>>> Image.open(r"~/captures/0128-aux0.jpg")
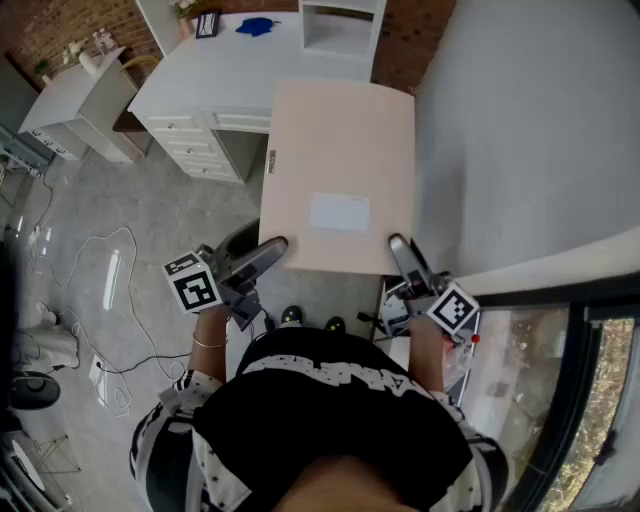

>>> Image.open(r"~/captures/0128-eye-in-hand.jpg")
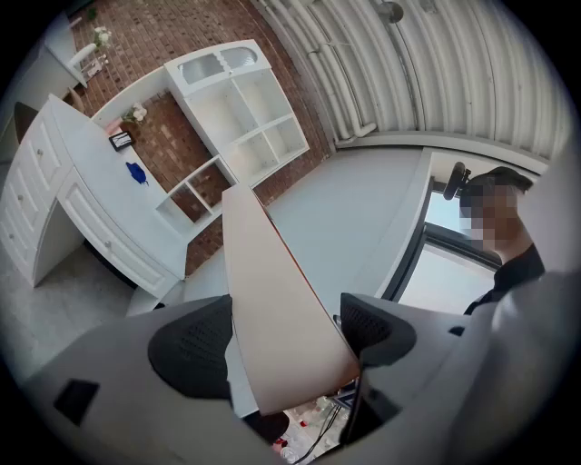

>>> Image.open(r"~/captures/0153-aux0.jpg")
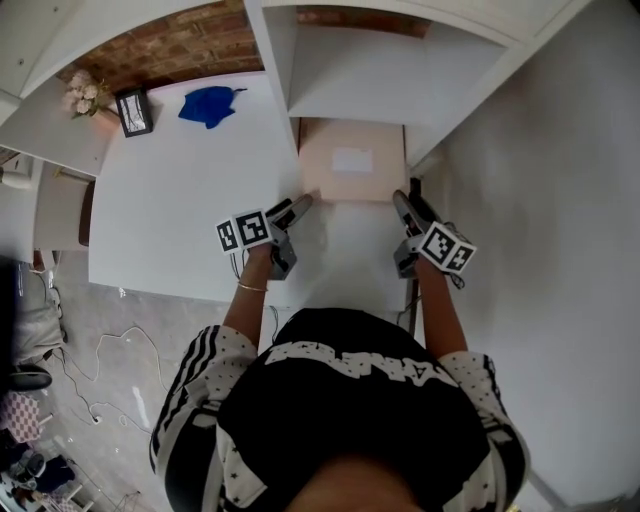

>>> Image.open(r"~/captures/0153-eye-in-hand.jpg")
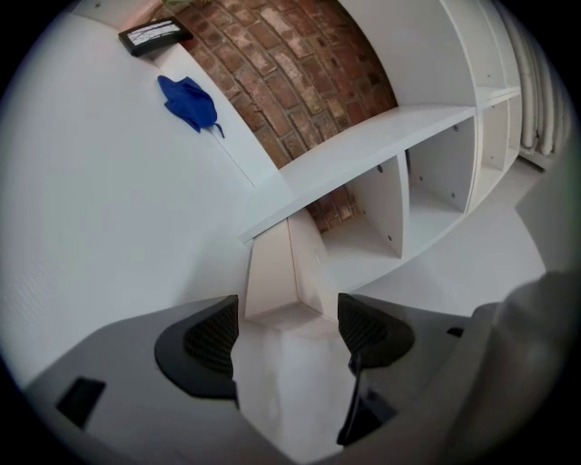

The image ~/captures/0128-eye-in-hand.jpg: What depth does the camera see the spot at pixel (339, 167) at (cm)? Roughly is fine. 125
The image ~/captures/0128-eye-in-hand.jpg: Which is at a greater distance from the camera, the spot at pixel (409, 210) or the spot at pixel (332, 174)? spot at pixel (332, 174)
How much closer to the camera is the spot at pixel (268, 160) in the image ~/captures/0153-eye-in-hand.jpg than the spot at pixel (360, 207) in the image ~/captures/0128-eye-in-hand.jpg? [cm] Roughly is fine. 43
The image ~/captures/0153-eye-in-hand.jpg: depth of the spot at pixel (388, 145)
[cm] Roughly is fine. 13
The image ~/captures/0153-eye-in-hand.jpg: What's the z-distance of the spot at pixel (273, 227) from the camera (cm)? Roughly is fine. 18
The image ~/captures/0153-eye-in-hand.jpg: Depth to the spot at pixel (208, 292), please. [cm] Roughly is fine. 11
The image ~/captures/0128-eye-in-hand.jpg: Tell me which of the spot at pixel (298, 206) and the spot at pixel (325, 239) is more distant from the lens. spot at pixel (298, 206)
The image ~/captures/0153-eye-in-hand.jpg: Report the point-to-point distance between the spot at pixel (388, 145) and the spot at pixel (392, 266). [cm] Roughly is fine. 27
